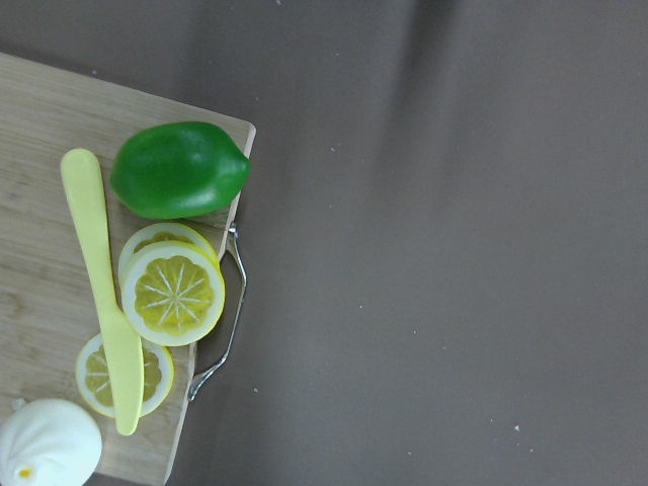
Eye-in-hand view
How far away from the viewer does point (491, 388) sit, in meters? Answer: The depth is 0.312 meters.
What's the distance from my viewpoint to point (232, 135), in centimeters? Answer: Close to 27.3 centimeters.
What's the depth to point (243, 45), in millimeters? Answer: Close to 280 millimeters.
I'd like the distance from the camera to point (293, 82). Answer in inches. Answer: Looks like 11.2 inches.
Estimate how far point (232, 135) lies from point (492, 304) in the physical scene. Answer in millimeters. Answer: They're about 195 millimeters apart.
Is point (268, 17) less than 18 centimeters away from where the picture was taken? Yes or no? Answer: No
